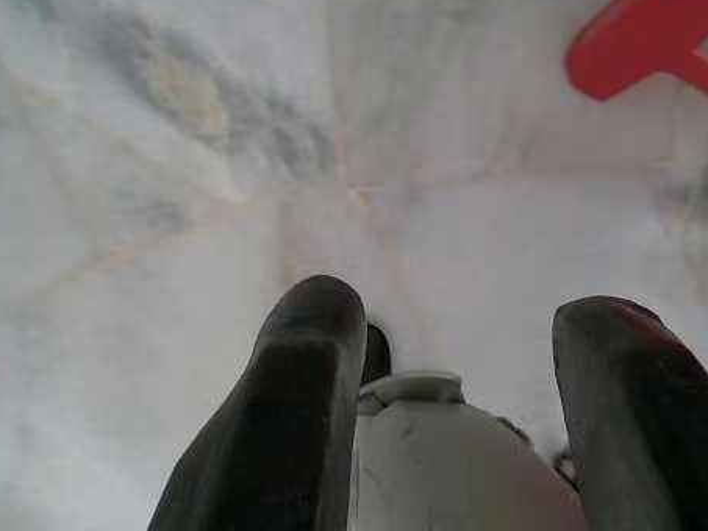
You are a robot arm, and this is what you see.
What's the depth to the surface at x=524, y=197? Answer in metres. Estimated at 0.650 metres.
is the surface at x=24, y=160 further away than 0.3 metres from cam Yes.
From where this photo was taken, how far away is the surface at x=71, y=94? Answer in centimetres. 65.2 centimetres from the camera.
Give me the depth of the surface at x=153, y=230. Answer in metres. Roughly 0.647 metres.
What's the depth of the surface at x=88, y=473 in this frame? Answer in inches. It's 25.3 inches away.
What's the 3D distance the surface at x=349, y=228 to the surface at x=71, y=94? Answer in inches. Estimated: 11.8 inches.
